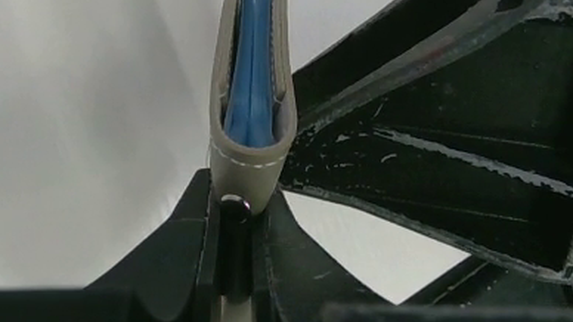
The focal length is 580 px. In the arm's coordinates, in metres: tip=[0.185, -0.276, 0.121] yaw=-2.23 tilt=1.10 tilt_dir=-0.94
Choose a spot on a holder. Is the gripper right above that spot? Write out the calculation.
Holder: pixel (253, 77)
Spot straight below the gripper: (116, 196)
Offset right in the picture ≈ -0.011 m (measured parallel to the ground, though from here the point appears right of the landing spot)
Offset up in the picture ≈ 0.023 m
Picture right, in the arm's axes = (cos(yaw), sin(yaw)) = (cos(-2.23), sin(-2.23)) = (-0.612, -0.790)
Picture up, in the arm's axes = (-sin(yaw), cos(yaw)) = (0.790, -0.612)
Move = offset right · picture right + offset up · picture up = -0.011 · (-0.612, -0.790) + 0.023 · (0.790, -0.612) = (0.025, -0.005) m
New position = tip + move = (0.185, -0.276) + (0.025, -0.005) = (0.210, -0.281) m
Length of the move = √(0.025² + (-0.005)²) = 0.025 m
Lined up (within 0.02 m)? 0.025 ≥ 0.02, so no
